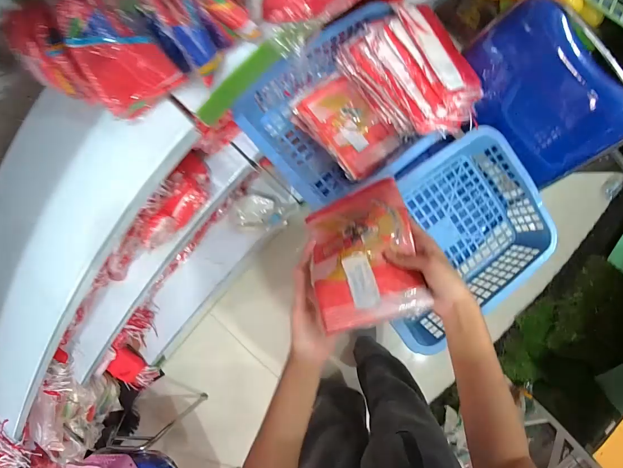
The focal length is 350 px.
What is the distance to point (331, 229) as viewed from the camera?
0.459 m

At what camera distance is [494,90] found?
0.611m

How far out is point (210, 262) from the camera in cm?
112.7

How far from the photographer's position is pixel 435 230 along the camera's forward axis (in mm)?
754

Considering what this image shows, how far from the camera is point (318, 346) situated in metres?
0.421

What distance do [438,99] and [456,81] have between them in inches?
2.01

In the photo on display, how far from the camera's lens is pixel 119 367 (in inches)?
46.46

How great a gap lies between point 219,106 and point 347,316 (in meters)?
0.322

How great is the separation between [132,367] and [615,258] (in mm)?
2022

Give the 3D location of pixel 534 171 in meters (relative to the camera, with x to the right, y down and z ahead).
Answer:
(0.501, -0.155, 0.660)

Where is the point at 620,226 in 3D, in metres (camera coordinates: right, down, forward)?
(1.273, -0.071, 1.007)

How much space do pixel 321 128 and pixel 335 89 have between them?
9.5cm

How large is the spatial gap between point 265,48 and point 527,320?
1.258m

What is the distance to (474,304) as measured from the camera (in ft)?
1.248

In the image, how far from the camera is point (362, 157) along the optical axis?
2.340 ft

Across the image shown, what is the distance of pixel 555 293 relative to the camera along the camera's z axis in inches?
42.31

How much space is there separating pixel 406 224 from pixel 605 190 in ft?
4.363

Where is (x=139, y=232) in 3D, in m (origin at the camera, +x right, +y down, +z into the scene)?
(-0.371, -0.011, 0.682)
